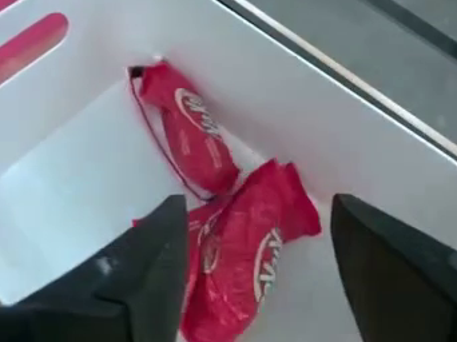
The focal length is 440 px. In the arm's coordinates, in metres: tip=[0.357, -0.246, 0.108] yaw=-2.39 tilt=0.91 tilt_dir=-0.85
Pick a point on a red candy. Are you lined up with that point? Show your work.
Red candy: pixel (269, 214)
Spot straight below the gripper: (248, 293)
Offset right in the picture ≈ 0.010 m
Offset up in the picture ≈ 0.034 m
Picture right, in the arm's axes = (cos(yaw), sin(yaw)) = (cos(-2.39), sin(-2.39)) = (-0.731, -0.683)
Picture up, in the arm's axes = (-sin(yaw), cos(yaw)) = (0.683, -0.731)
Move = offset right * picture right + offset up * picture up = 0.010 * (-0.731, -0.683) + 0.034 * (0.683, -0.731) = (0.016, -0.032) m
Goal = tip + move = (0.357, -0.246) + (0.016, -0.032) = (0.373, -0.278) m
Length of the move = sqrt(0.016^2 + (-0.032)^2) = 0.036 m
Lined up (within 0.02 m)? 0.036 >= 0.02, so no
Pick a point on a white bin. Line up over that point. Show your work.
White bin: pixel (28, 168)
Spot straight below the gripper: (248, 293)
Offset right in the picture ≈ -0.112 m
Offset up in the picture ≈ 0.066 m
Picture right, in the arm's axes = (cos(yaw), sin(yaw)) = (cos(-2.39), sin(-2.39)) = (-0.731, -0.683)
Picture up, in the arm's axes = (-sin(yaw), cos(yaw)) = (0.683, -0.731)
Move = offset right * picture right + offset up * picture up = -0.112 * (-0.731, -0.683) + 0.066 * (0.683, -0.731) = (0.127, 0.028) m
Goal = tip + move = (0.357, -0.246) + (0.127, 0.028) = (0.484, -0.218) m
Length of the move = sqrt(0.127^2 + 0.028^2) = 0.130 m
Already lined up (within 0.02 m)? 0.130 >= 0.02, so no
